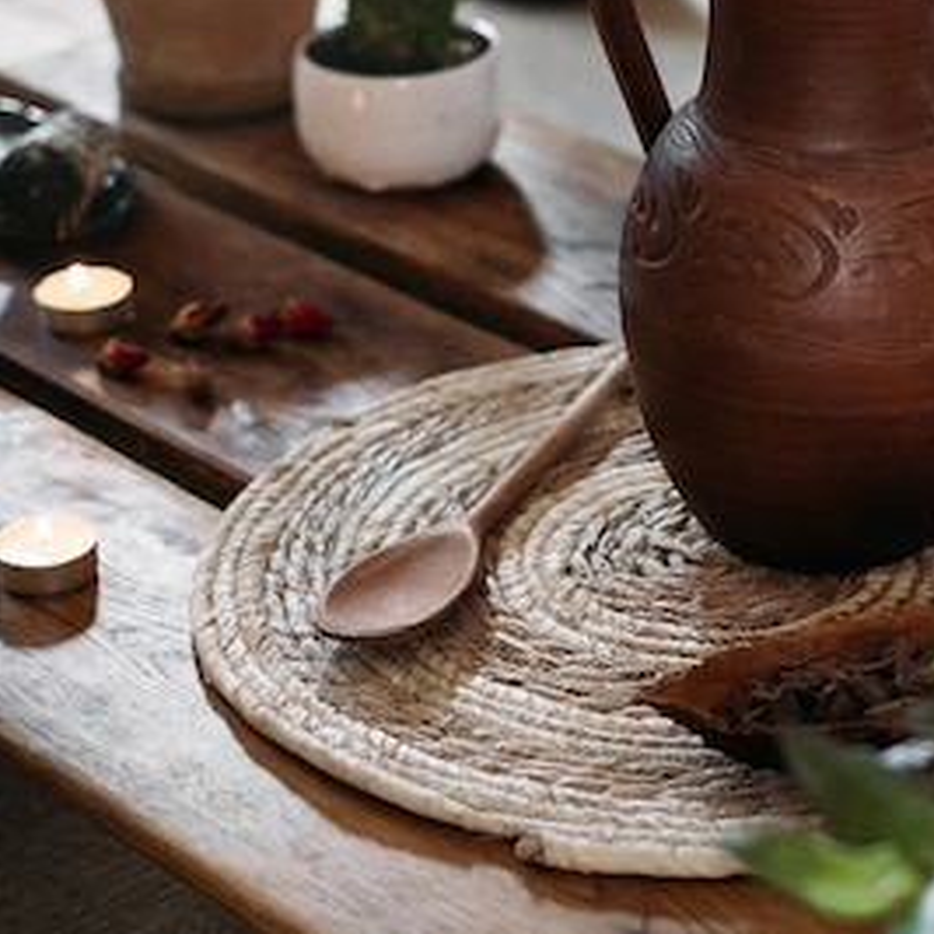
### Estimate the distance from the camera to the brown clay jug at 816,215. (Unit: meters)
I'd estimate 1.50m.

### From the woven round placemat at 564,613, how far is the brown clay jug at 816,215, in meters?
Around 0.17m, point to point.

